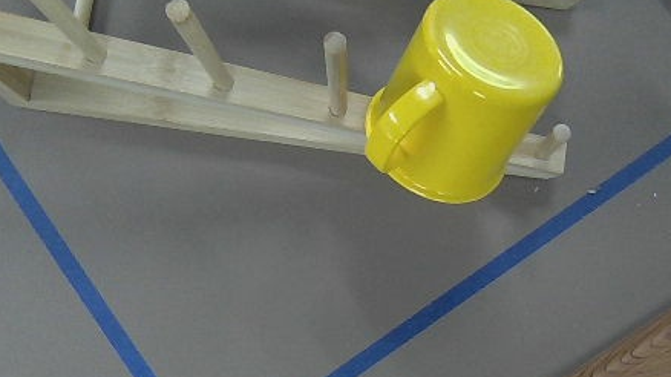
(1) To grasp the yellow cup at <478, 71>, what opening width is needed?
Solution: 63 millimeters
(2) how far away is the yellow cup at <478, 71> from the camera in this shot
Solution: 291 millimeters
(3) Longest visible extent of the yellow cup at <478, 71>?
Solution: 93 millimeters
